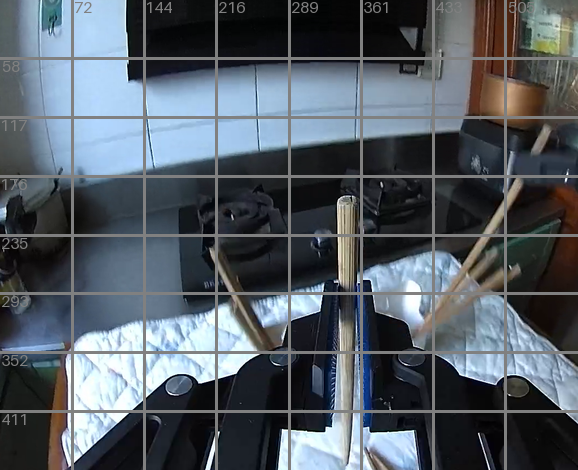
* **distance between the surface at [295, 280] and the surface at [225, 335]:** 20.1 centimetres
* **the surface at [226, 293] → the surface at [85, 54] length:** 75.1 centimetres
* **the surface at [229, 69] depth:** 86.5 centimetres
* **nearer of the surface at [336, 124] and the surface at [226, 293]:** The surface at [226, 293]
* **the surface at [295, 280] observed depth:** 65.8 centimetres
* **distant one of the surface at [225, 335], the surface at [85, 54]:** The surface at [85, 54]
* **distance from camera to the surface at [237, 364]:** 46.0 centimetres
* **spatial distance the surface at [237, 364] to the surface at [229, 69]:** 76.7 centimetres
